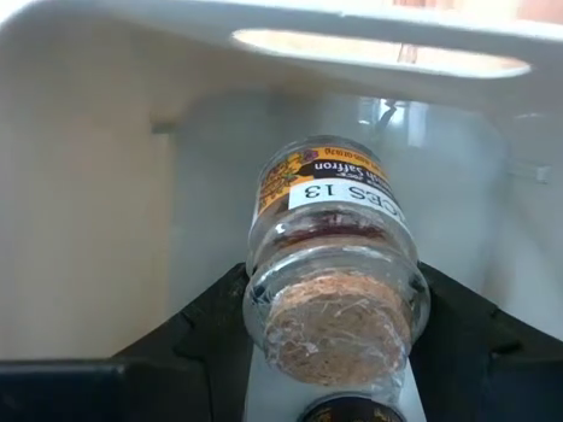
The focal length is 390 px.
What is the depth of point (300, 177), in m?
0.092
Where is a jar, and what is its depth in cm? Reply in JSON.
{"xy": [336, 296], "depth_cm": 7.2}
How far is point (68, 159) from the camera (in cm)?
9.0
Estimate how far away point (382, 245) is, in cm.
8.0
